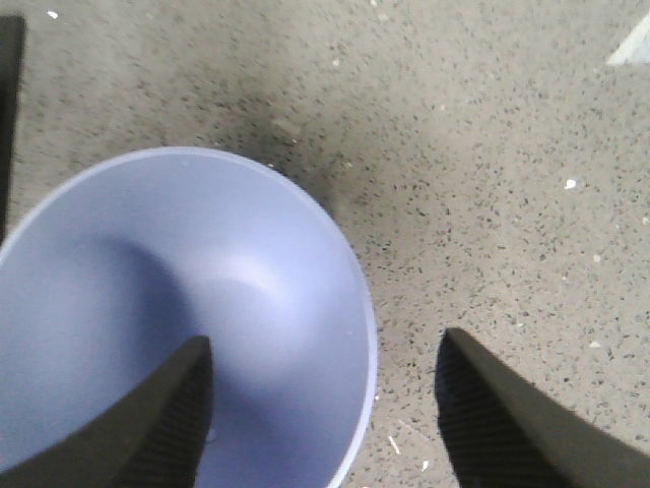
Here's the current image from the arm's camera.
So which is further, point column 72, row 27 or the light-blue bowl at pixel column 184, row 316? point column 72, row 27
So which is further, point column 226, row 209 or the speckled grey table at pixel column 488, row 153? the speckled grey table at pixel column 488, row 153
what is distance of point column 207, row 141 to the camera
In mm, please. 269 mm
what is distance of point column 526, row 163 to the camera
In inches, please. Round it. 10 in
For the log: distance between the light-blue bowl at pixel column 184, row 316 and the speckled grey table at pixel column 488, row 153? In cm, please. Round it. 17 cm
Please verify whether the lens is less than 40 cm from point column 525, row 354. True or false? true
